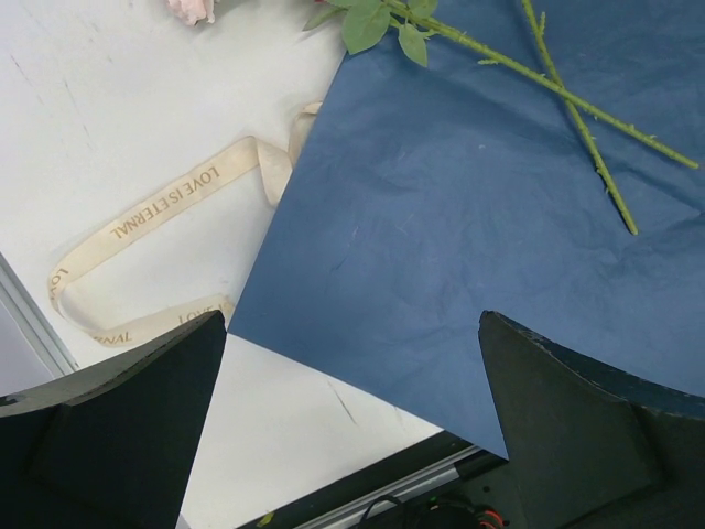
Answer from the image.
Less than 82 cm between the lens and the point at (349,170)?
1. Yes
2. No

1. Yes

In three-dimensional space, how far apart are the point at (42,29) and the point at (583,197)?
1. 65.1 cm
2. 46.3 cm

2. 46.3 cm

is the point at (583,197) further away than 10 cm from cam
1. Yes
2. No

1. Yes

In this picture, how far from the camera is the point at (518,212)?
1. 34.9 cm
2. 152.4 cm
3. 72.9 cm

1. 34.9 cm

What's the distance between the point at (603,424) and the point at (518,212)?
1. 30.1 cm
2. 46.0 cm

1. 30.1 cm

